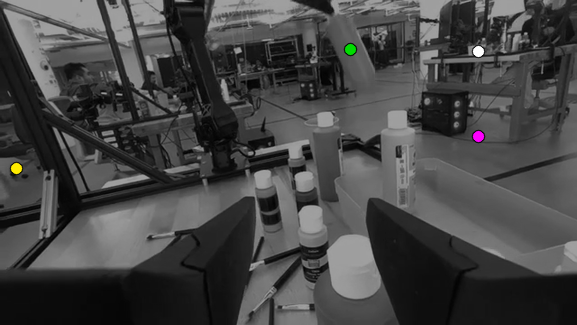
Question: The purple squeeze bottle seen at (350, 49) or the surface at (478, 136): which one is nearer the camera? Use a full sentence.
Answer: Between the purple squeeze bottle seen at (350, 49) and the surface at (478, 136), the one closer to the camera is the purple squeeze bottle seen at (350, 49).

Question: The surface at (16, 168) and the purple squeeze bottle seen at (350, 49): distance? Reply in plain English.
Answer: Straight-line distance, the surface at (16, 168) to the purple squeeze bottle seen at (350, 49): 15.2 ft.

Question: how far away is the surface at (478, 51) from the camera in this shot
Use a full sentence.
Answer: In this image, the depth of the surface at (478, 51) is roughly 10.3 ft.

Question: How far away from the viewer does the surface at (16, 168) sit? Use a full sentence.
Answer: In this image, the depth of the surface at (16, 168) is roughly 11.8 ft.

